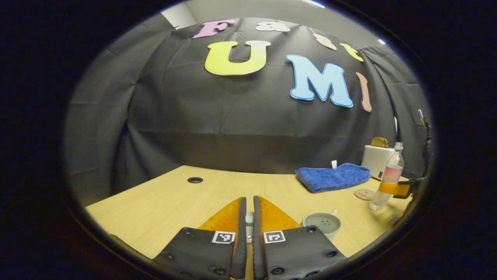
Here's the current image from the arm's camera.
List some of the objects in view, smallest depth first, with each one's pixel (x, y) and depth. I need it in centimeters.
blue towel: [346, 175], 39.4 cm
blue letter: [332, 75], 46.5 cm
yellow letter: [217, 62], 48.1 cm

